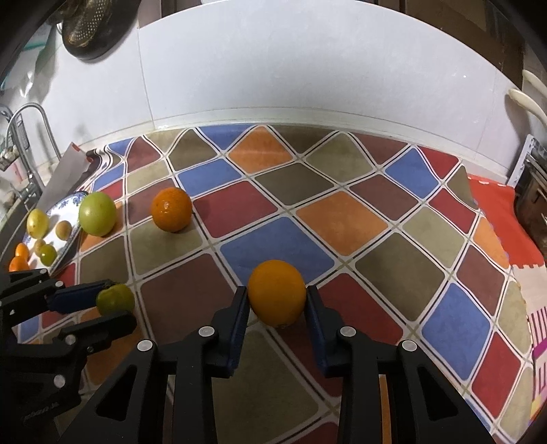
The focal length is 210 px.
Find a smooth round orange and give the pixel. column 277, row 296
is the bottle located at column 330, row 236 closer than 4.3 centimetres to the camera not in frame
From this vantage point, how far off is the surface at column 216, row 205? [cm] about 20.9 centimetres
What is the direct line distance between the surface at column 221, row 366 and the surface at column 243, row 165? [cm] about 24.2 centimetres
